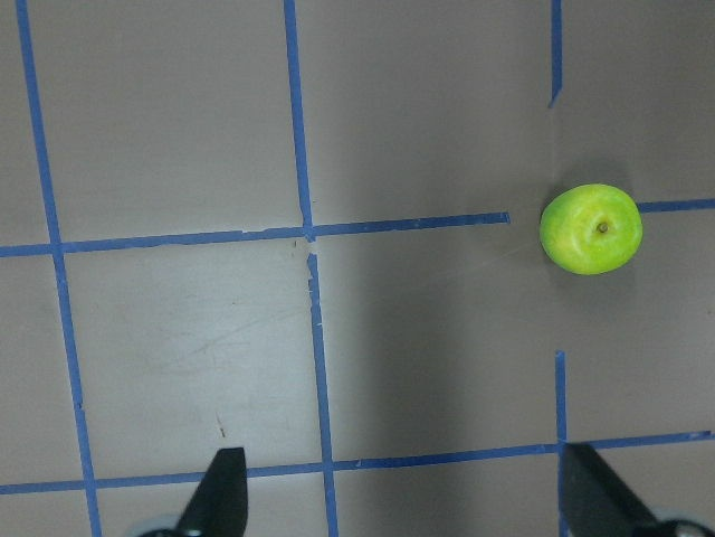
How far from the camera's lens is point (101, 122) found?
478 millimetres

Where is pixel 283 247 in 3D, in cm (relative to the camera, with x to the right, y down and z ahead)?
(-7.4, -2.2, 49.7)

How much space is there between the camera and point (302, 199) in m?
0.492

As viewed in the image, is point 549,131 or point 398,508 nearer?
point 549,131

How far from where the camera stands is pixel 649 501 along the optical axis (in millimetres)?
541

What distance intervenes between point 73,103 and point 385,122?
28.8 centimetres

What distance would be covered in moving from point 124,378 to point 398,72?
1.295 feet

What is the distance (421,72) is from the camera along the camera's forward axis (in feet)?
1.575

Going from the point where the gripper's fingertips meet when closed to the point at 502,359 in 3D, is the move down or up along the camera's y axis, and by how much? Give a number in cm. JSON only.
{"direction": "down", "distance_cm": 3.1}

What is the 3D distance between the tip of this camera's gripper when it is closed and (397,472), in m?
0.398

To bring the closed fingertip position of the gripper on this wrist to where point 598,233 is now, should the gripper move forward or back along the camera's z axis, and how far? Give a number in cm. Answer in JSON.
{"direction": "forward", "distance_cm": 27.9}

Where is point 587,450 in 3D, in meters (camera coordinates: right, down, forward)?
(0.060, 0.048, 0.137)

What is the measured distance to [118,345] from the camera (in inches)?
19.86

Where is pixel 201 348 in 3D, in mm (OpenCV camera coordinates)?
(-155, 76, 507)

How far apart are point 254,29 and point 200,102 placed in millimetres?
82

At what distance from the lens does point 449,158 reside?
490 millimetres

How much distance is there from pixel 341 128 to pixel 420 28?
11.5 cm

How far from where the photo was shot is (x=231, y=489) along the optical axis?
0.131 m

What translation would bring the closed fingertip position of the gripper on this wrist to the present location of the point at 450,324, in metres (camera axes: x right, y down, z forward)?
(0.077, -0.004, 0.350)

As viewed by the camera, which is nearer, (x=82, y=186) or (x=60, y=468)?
(x=82, y=186)

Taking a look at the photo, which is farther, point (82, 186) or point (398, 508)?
point (398, 508)

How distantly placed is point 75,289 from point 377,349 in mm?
296

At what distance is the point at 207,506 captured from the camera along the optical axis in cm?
11.5

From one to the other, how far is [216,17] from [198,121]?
0.308 ft

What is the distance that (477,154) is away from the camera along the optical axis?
1.609 feet
